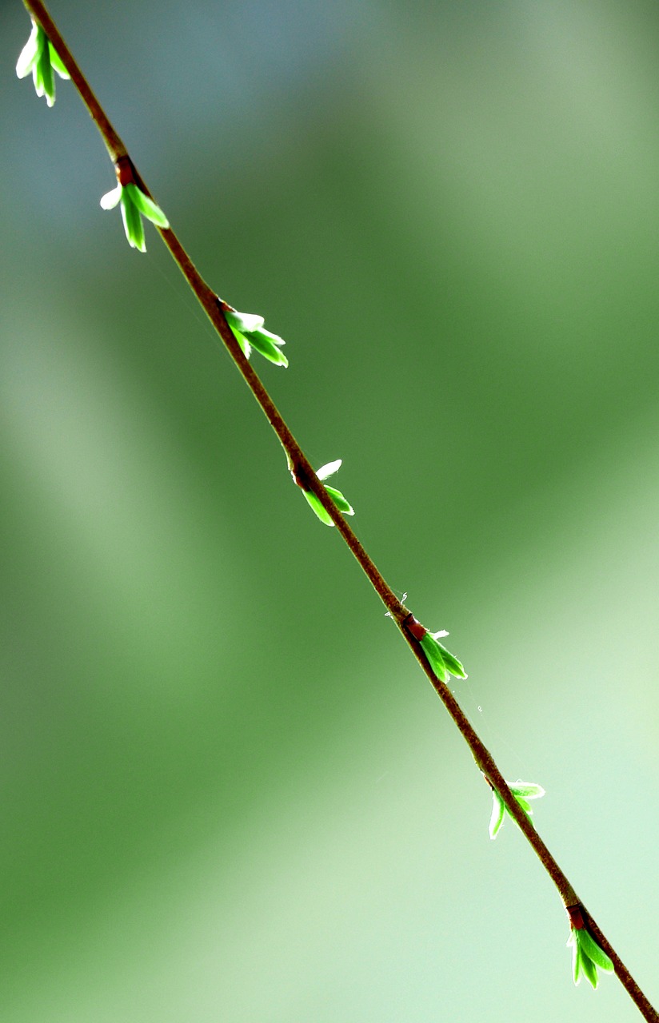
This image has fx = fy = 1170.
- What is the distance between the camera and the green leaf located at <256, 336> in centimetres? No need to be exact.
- 17 centimeters
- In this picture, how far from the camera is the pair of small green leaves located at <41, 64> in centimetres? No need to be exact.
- 15 centimeters
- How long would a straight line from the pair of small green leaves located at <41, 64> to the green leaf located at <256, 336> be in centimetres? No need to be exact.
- 5 centimeters
